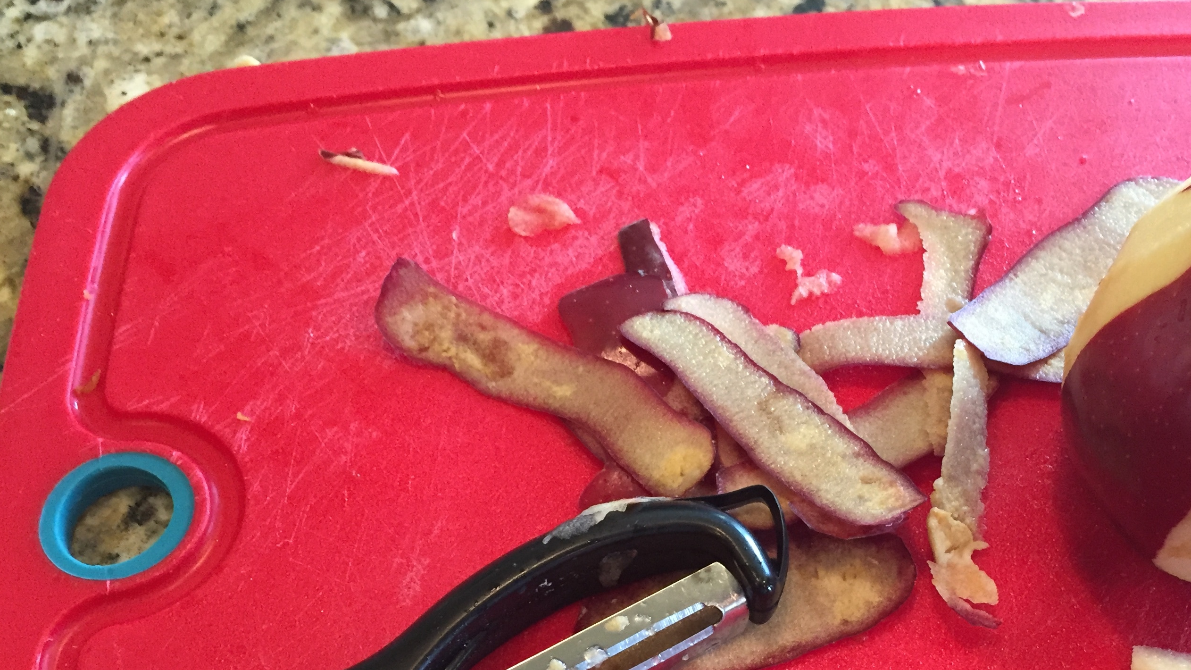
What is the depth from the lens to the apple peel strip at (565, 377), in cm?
22.3
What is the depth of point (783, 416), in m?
0.21
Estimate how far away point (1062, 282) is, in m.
0.23
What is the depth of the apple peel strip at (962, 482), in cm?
21.3
